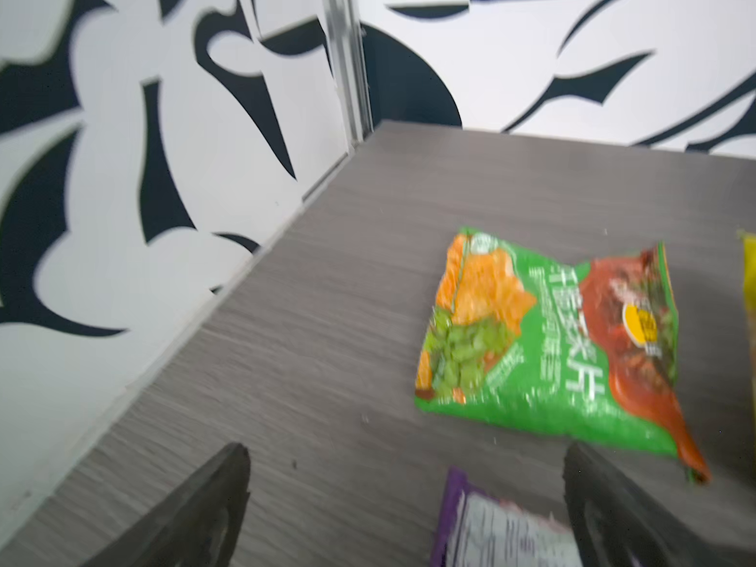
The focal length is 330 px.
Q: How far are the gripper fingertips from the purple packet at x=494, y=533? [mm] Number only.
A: 63
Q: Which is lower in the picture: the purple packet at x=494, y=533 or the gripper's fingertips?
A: the purple packet at x=494, y=533
